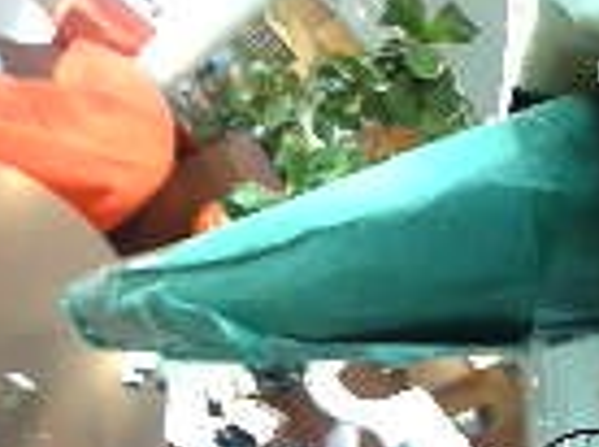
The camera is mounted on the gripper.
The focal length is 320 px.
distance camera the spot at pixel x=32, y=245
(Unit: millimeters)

~492 millimeters

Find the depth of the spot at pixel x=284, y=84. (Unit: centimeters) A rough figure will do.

~244 centimeters

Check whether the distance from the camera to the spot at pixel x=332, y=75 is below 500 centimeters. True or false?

True

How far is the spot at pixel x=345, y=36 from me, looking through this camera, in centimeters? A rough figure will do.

~666 centimeters

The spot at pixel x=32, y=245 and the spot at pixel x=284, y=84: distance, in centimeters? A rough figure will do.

~227 centimeters

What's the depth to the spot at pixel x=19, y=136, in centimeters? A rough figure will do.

~71 centimeters

